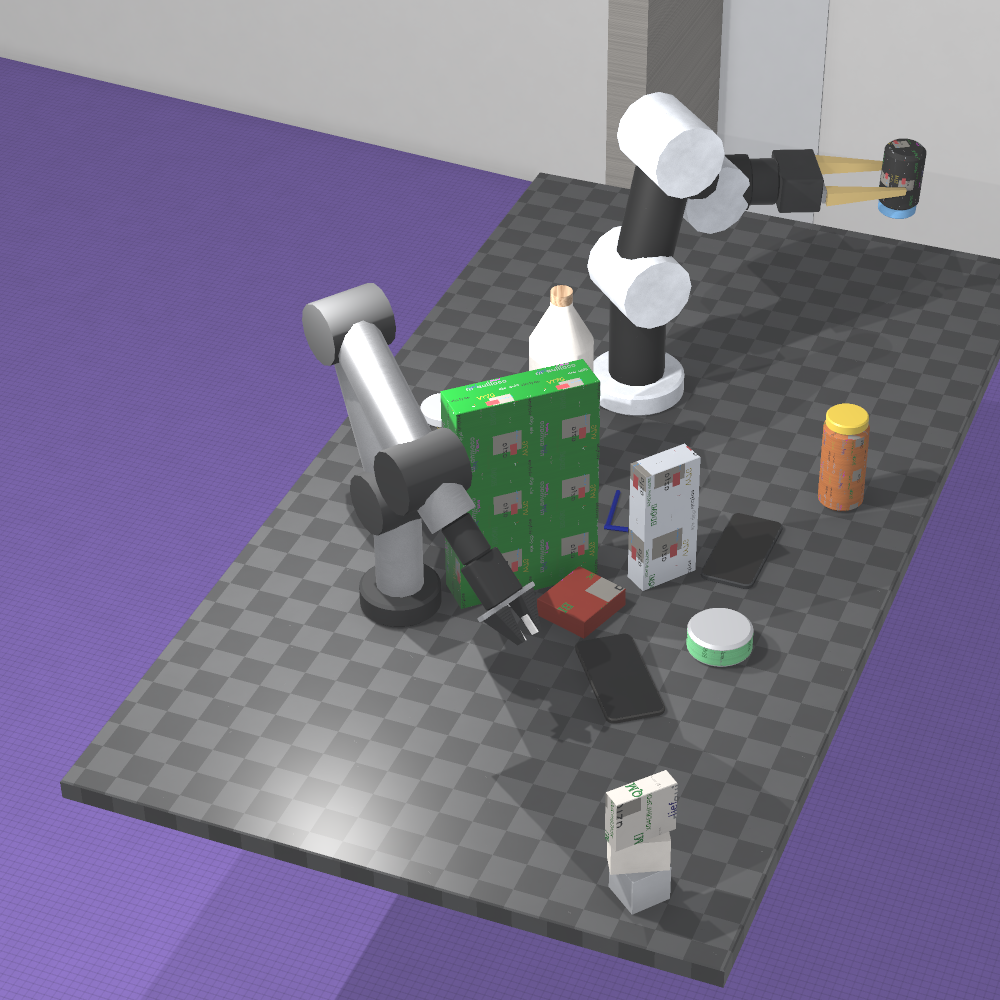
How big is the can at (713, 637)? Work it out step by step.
Physical size ≈ 8.3 cm
Edges: (687, 637), (752, 637)
Apparent size = 752 - 687 = 65 px
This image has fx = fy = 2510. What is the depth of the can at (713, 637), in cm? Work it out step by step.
Distance = focal length * physical size / apparent size = 2510 * 8.3 / 65 = 320.5 cm
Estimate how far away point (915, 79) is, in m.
5.360
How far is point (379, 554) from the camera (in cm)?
325.3
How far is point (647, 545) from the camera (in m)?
3.298
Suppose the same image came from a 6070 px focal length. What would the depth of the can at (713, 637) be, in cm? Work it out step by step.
Distance = focal length * physical size / apparent size = 6070 * 8.3 / 65 = 775.1 cm
